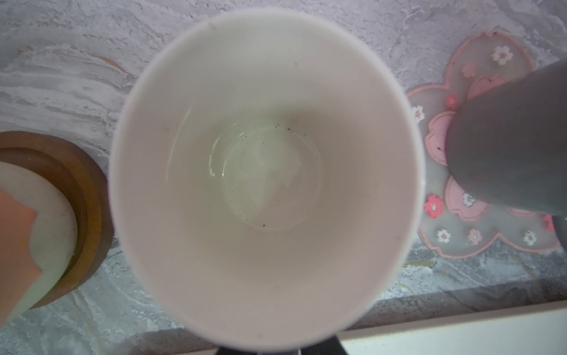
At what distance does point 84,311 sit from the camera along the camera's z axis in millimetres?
142

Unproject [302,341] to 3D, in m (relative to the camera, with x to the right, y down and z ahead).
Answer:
(0.006, 0.041, 0.052)

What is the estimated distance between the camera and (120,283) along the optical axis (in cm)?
14.3

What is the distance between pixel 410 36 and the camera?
0.146 m

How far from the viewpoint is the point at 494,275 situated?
149mm

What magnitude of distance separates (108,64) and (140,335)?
181 millimetres

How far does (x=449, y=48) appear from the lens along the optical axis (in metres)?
0.147

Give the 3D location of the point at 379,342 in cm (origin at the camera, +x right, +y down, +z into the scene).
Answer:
(7.1, 11.4, 14.4)

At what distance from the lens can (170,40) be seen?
14.2 centimetres

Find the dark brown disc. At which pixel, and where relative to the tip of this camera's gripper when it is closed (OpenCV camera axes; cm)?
(89, 197), offset (-12.5, -3.7, 3.6)

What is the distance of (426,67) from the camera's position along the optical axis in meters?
0.147

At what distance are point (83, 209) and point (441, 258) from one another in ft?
0.829

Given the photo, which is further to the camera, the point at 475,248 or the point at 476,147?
the point at 475,248

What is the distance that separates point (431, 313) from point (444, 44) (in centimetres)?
18.7

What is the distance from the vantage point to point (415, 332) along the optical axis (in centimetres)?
14.4

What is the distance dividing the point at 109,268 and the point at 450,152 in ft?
0.842

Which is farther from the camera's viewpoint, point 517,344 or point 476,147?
point 517,344
